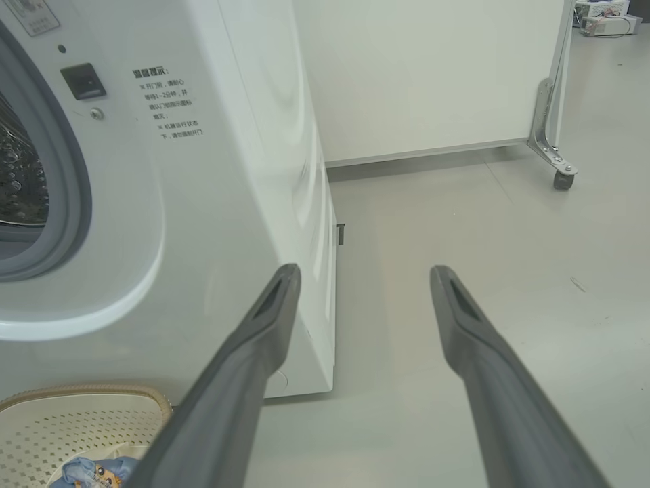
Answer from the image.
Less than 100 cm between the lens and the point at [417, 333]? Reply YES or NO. YES
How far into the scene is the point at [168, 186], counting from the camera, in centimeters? 25 cm
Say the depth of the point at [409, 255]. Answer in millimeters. 685 mm
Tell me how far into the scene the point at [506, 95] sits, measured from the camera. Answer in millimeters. 772 mm
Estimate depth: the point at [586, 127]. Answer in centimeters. 97 cm
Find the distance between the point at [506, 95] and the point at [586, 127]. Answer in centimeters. 42 cm
